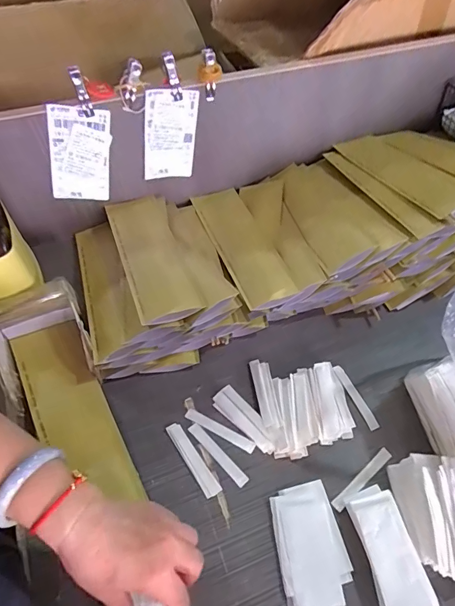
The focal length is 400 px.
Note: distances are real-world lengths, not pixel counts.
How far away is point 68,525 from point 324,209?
513 mm

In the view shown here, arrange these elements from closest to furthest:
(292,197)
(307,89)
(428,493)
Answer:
(428,493), (307,89), (292,197)

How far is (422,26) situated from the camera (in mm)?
655

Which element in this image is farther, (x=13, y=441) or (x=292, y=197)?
(x=292, y=197)

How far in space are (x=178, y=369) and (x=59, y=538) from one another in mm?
246

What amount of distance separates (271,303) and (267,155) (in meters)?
0.283

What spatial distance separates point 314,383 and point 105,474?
0.266m

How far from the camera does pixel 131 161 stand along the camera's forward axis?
60.1 centimetres

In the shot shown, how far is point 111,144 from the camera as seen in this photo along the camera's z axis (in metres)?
0.580

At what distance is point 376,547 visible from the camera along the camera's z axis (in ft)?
1.242

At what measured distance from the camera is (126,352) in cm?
48.5

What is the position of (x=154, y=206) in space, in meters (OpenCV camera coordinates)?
(-0.116, -0.155, 0.661)

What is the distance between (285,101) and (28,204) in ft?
1.327

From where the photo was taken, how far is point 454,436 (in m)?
0.408

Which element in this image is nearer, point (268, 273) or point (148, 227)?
point (268, 273)

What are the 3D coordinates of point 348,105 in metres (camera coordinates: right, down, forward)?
(0.191, -0.310, 0.635)

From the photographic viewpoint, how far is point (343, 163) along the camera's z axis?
0.676 metres

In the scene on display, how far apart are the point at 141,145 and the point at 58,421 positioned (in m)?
0.386

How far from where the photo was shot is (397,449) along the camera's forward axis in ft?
1.486

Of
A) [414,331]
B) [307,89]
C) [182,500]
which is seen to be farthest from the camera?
[307,89]

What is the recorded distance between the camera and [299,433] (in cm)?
45.1

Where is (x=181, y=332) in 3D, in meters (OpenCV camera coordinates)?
(-0.055, 0.036, 0.486)

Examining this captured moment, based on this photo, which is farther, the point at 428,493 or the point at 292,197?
the point at 292,197
